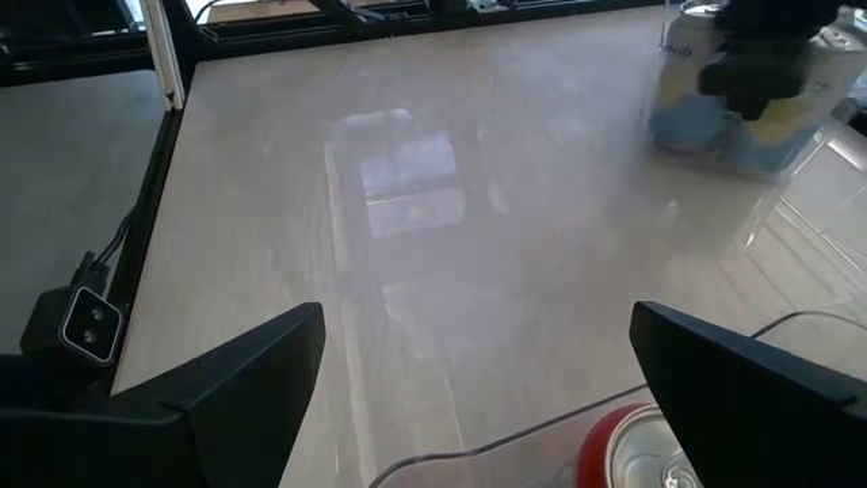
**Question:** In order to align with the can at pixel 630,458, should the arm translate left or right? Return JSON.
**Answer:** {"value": "right"}

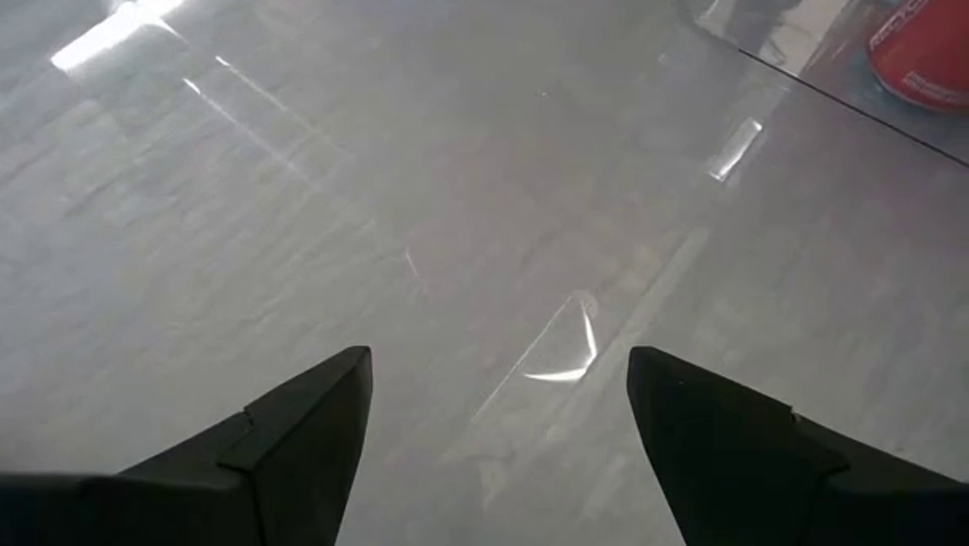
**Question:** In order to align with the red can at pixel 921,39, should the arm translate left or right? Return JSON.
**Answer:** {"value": "right"}

